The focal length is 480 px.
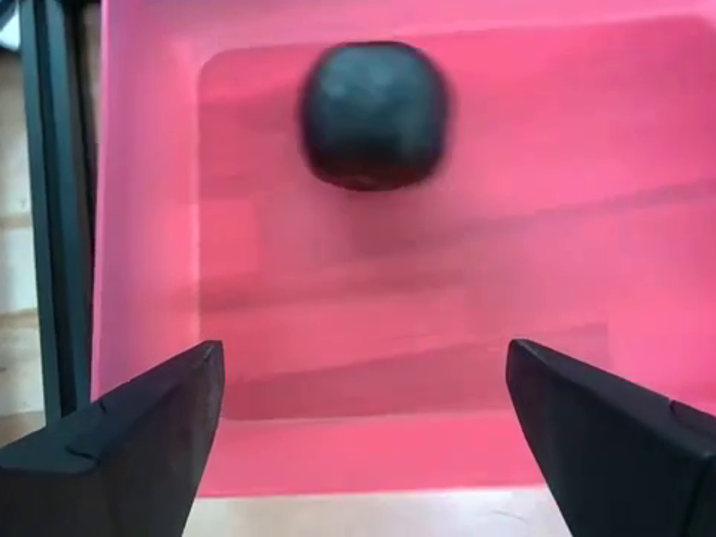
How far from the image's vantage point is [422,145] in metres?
0.172

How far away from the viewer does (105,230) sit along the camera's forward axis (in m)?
0.145

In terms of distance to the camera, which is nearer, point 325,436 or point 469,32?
point 325,436

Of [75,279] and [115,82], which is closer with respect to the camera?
[115,82]

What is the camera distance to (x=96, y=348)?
0.137 meters

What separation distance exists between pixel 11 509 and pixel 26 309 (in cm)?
19.6

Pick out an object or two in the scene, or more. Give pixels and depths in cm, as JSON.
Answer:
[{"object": "pink bin", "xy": [470, 269], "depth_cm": 20.5}]

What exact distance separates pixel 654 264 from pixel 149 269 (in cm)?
20.4

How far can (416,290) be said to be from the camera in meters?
0.203

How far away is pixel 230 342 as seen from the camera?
0.200m

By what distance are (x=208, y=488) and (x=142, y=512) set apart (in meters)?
0.140

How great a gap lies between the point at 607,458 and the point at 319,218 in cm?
15.1

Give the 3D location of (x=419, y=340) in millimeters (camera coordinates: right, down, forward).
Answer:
(25, 30, 200)

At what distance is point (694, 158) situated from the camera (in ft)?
0.697

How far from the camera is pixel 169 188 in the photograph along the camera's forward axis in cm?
20.0

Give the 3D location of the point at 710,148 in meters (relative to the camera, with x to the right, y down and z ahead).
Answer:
(0.149, -0.051, 0.213)

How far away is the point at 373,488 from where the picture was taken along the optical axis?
7.57 inches
